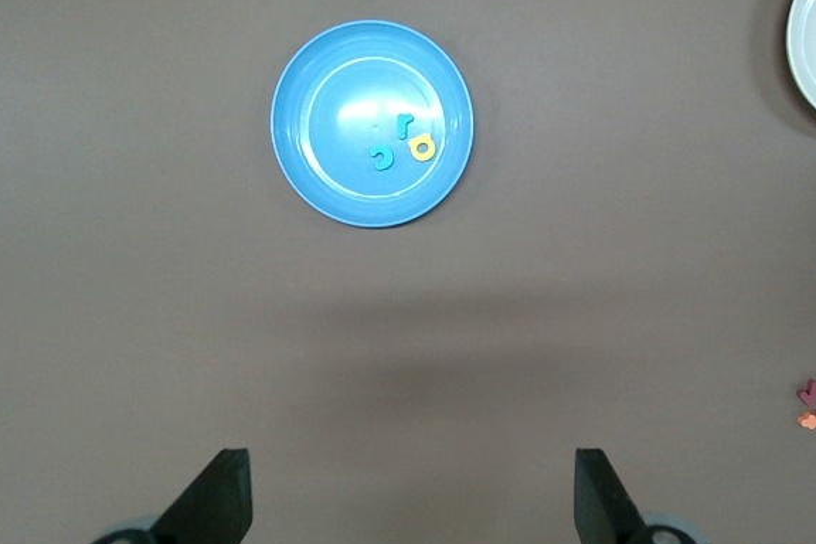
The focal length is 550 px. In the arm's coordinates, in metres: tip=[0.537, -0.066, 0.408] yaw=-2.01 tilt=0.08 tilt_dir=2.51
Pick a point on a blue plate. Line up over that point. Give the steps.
Blue plate: pixel (370, 105)
Spot straight below the gripper: (445, 245)
Gap right in the image ≈ -0.071 m
Gap up in the image ≈ 0.142 m
Image right, in the arm's axes = (cos(yaw), sin(yaw)) = (cos(-2.01), sin(-2.01)) = (-0.425, -0.905)
Image up, in the arm's axes = (-sin(yaw), cos(yaw)) = (0.905, -0.425)
Move = gap right × image right + gap up × image up = -0.071 × (-0.425, -0.905) + 0.142 × (0.905, -0.425) = (0.159, 0.004) m
New position = tip + move = (0.537, -0.066) + (0.159, 0.004) = (0.696, -0.062) m
Distance to move = √(0.159² + 0.004²) = 0.159 m
Lined up to begin with (within 0.02 m)? 0.159 ≥ 0.02, so no
